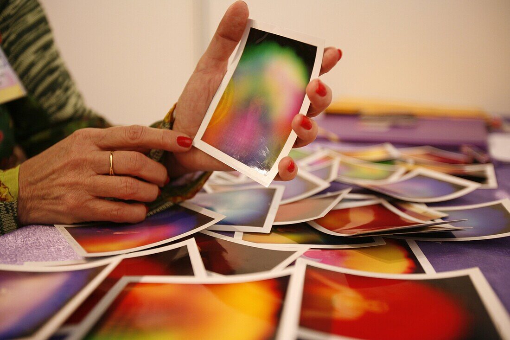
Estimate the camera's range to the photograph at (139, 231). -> approximately 29.3 cm
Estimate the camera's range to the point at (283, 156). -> approximately 30.1 cm
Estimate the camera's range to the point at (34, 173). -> approximately 30.3 cm
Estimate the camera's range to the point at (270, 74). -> approximately 31.6 cm
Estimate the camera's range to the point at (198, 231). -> approximately 29.0 cm
